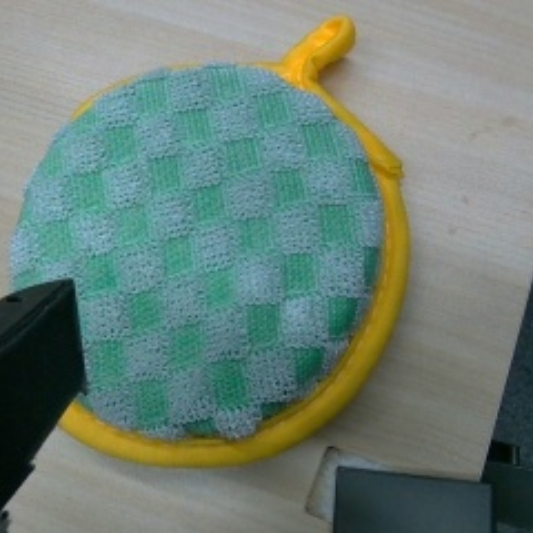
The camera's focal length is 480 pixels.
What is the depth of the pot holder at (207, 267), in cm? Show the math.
Physical size ≈ 11.5 cm
Edges: (154, 71), (280, 450)
Apparent size = √((280 − 154)² + (450 − 71)²) = 399 px
Depth = focal length × physical size ÷ apparent size = 480 × 11.5 ÷ 399 = 13.8 cm
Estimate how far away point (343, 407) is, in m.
0.135
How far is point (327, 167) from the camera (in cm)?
13.2
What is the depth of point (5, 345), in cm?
6.7
